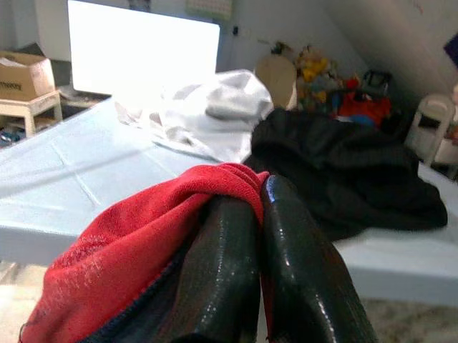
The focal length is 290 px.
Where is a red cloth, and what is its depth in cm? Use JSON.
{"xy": [124, 249], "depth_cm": 7.9}
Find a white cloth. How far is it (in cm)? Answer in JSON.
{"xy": [209, 118], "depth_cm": 45.7}
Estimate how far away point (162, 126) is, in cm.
48.4
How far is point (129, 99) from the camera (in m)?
0.58
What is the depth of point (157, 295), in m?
0.08
